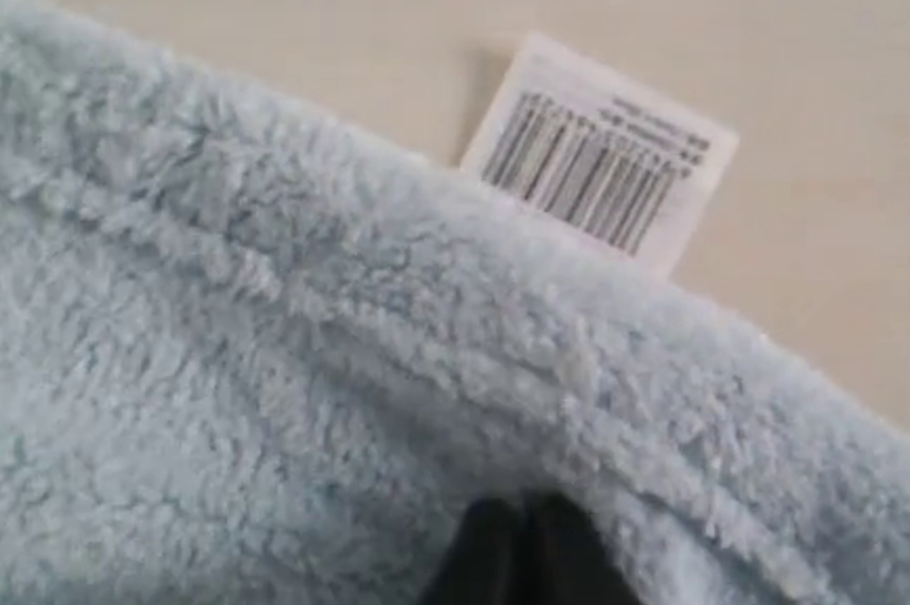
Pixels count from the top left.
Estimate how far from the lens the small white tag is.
5 in
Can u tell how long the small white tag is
1 in
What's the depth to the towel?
5 in
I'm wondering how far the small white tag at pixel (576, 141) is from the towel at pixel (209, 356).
2 in
